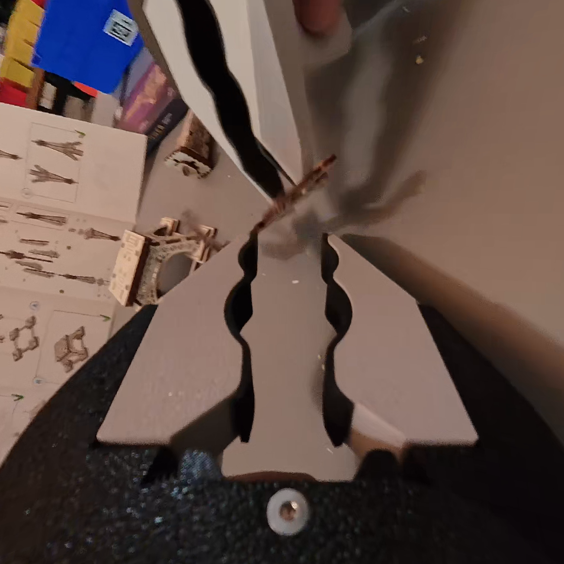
What's the camera's distance to point (23, 407)? Don't use digits. three hundred twelve millimetres
which one is more distant point (456, 372) or point (393, 49) point (393, 49)
Distance of point (17, 19) from the lens? Don't use digits. one thousand four hundred eighty millimetres
So how far away from us is point (269, 360) in this picture? Don't use digits. one hundred seventy-three millimetres
How far from the camera would you say point (502, 216) is? Don't use digits. one hundred seven millimetres
I need to know if point (249, 533) is closer than 70 millimetres to the camera. yes
